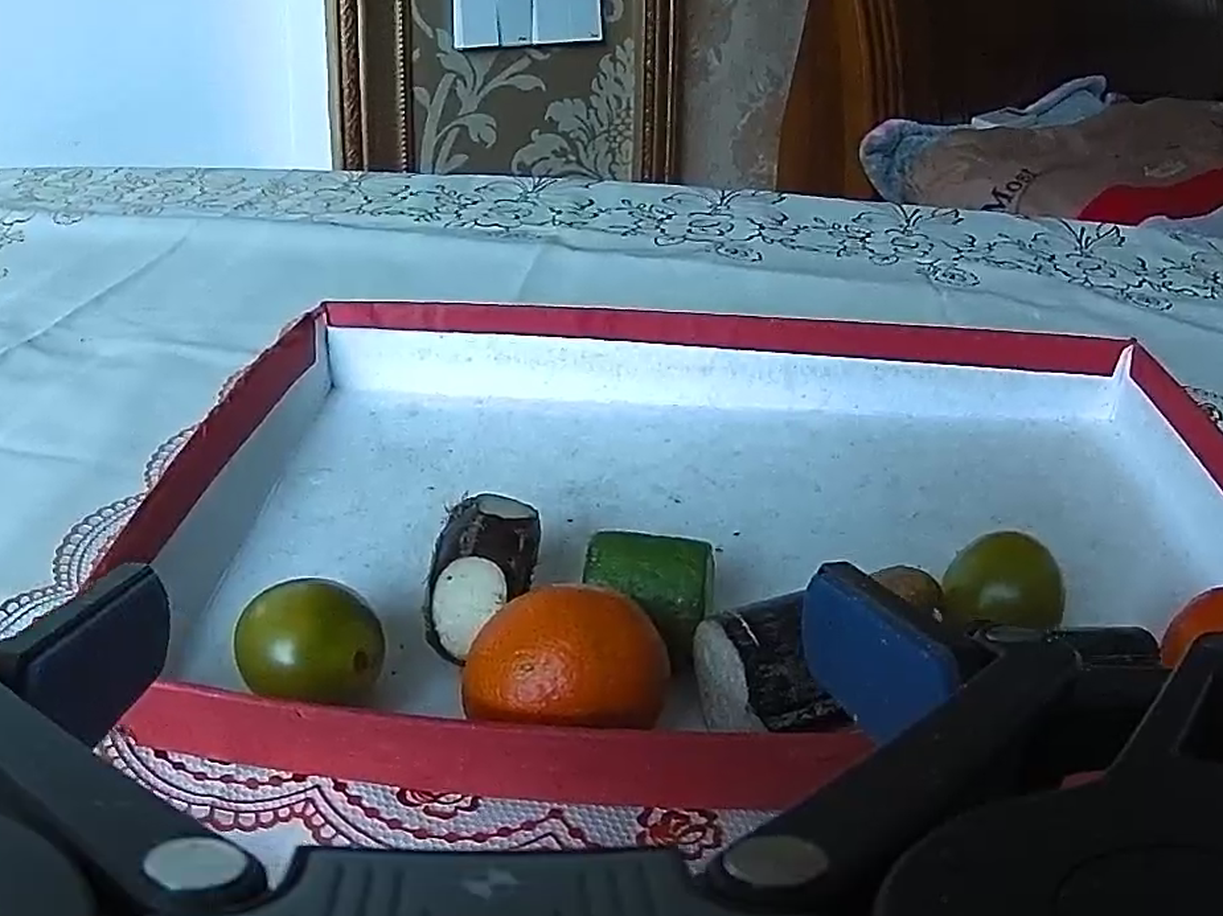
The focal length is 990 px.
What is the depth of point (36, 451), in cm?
33.2
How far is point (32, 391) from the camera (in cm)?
37.6
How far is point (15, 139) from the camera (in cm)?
83.2
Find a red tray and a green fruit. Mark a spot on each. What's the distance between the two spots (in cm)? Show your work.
Red tray: pixel (447, 746), depth ≈ 18.3 cm
Green fruit: pixel (308, 640), depth ≈ 21.0 cm
Offset in the image plane ≈ 3.4 cm
Depth offset = 21.0 − 18.3 = 2.7 cm
Distance = √(offset in the image plane² + depth offset²) = √(3.4² + 2.7²) = 4.3 cm
